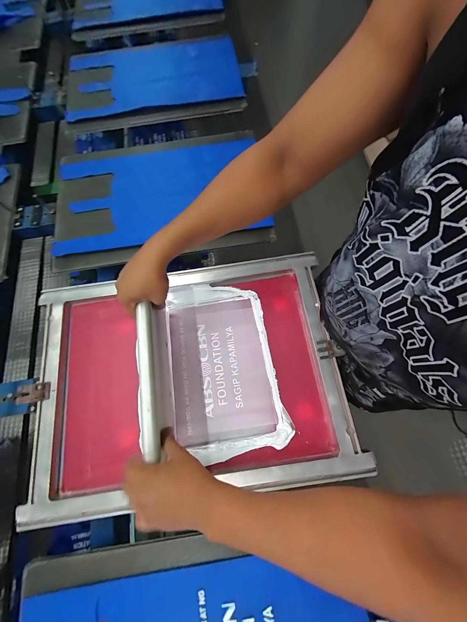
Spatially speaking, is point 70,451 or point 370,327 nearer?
point 370,327

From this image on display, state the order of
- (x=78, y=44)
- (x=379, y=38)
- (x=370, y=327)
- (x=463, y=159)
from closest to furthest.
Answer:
(x=463, y=159)
(x=379, y=38)
(x=370, y=327)
(x=78, y=44)

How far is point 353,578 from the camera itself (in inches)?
8.16

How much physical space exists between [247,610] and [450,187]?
0.672 meters

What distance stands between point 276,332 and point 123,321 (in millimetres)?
368

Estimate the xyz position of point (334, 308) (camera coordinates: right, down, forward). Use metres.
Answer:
(0.162, -0.004, 0.376)

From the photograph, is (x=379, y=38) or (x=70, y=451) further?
(x=70, y=451)

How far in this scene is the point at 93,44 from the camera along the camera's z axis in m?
0.857

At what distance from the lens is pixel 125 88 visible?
81.8cm

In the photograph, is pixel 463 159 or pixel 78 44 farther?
pixel 78 44

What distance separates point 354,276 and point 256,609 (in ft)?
1.923

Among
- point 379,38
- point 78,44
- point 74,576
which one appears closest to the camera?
point 379,38

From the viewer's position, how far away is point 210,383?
1.703ft

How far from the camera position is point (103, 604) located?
41.7 cm

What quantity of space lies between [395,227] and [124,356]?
0.566 m

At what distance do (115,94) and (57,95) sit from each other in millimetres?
182

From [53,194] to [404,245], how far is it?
1.078 m

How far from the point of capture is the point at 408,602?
182 mm

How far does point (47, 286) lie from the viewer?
1.453m

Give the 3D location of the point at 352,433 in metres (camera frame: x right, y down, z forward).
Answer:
(0.233, 0.241, 0.461)

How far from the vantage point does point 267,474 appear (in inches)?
17.42

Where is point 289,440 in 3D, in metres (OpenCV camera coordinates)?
(0.114, 0.264, 0.477)

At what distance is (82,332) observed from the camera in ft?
1.794
